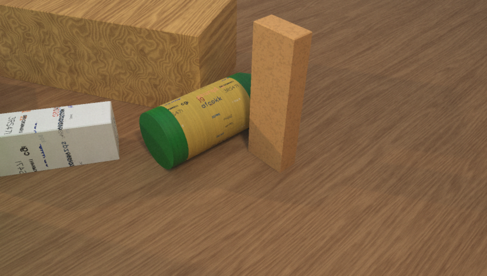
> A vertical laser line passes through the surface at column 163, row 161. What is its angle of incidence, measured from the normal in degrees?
~90°
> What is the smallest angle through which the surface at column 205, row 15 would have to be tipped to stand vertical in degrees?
~90°
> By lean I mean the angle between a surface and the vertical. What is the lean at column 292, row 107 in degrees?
~0°
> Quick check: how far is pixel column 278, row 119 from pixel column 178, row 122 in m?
~0.08 m
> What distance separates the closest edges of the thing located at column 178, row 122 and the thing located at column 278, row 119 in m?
~0.01 m
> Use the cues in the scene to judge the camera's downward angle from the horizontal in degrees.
~39°
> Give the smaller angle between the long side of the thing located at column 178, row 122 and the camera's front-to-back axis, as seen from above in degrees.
~47°
